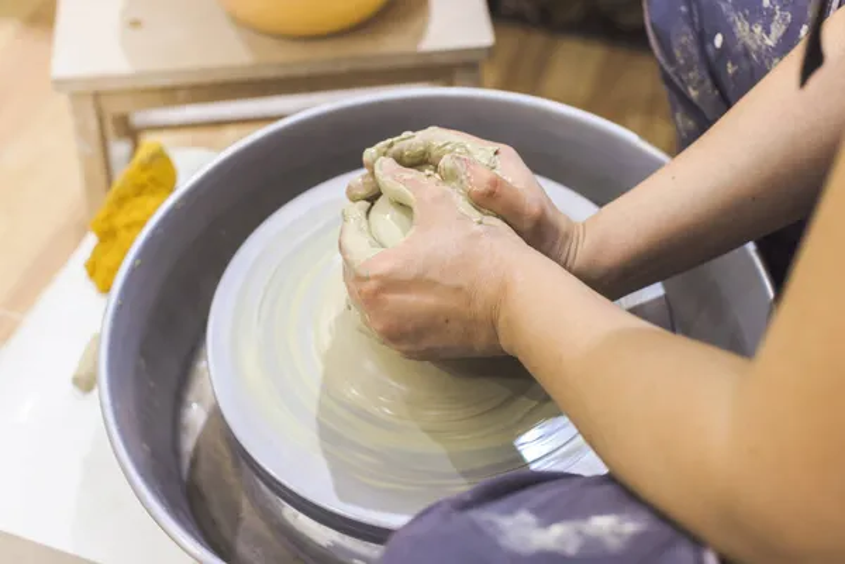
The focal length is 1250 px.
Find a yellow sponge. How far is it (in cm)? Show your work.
Pixel: (128, 210)
Endpoints: (93, 281), (162, 147)
Size in the image = sqrt((162 - 93)^2 + (281 - 147)^2) = 151 px
Real size: about 12.7 cm
Distance from the camera = focal length * real size / size in the image = 1250 * 12.7 / 151 = 105.1 cm
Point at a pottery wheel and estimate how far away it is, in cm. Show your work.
Pixel: (364, 385)
Endpoints: (217, 295), (589, 473)
Size in the image = sqrt((589 - 217)^2 + (473 - 295)^2) = 412 px
Real size: about 28.2 cm
Distance from the camera = focal length * real size / size in the image = 1250 * 28.2 / 412 = 85.6 cm
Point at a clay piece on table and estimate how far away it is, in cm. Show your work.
Pixel: (88, 367)
Endpoints: (82, 391), (97, 333)
Size in the image = sqrt((97 - 82)^2 + (391 - 333)^2) = 60 px
Real size: about 4.6 cm
Distance from the camera = focal length * real size / size in the image = 1250 * 4.6 / 60 = 95.8 cm
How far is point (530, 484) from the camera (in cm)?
71.2
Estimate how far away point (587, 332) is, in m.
0.691
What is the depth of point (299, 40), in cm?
113.5
